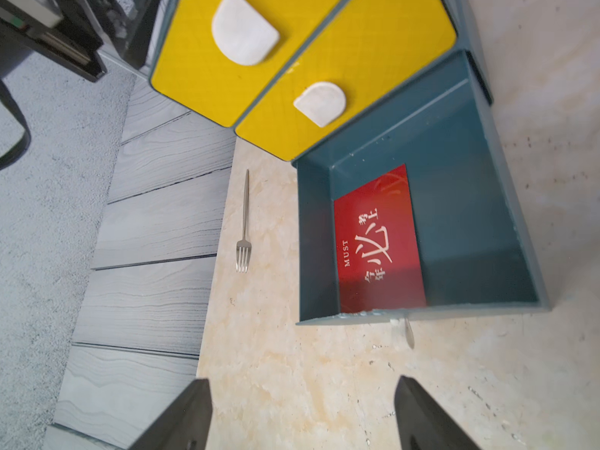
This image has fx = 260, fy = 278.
Input: Report the depth value at the point at [359, 353]. Report lengths in centimetres. Tell me briefly.
Output: About 25.6 centimeters.
Input: I need to know if the point at [552, 202] is closer than 30 centimeters to the camera.
Output: yes
Input: Give me the direct distance from the point at [60, 40] to the point at [536, 219]. Report lengths in centimetres. Tell me briefly.
Output: approx 33.9 centimeters
